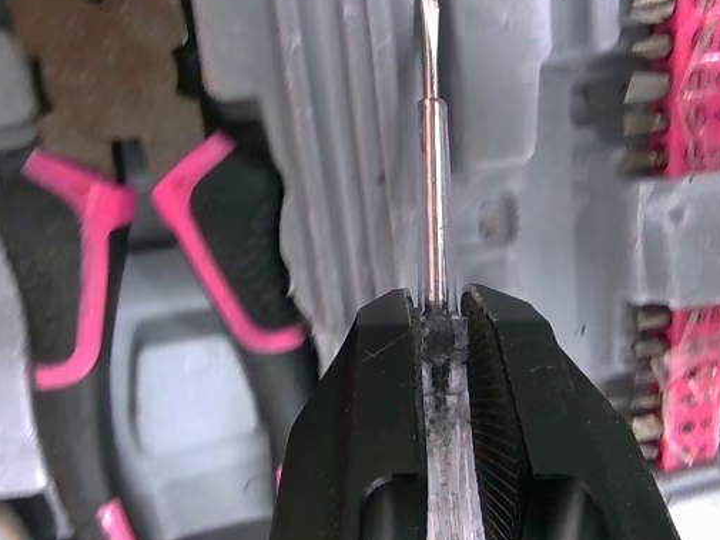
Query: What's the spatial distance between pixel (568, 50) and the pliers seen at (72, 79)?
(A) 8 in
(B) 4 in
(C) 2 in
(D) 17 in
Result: (B)
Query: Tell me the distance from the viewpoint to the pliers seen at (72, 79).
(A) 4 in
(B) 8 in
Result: (A)
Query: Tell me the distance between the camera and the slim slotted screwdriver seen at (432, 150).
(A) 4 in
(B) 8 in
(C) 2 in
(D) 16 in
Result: (A)
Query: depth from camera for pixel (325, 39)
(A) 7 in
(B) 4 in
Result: (B)
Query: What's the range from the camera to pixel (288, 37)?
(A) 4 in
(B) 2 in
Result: (A)
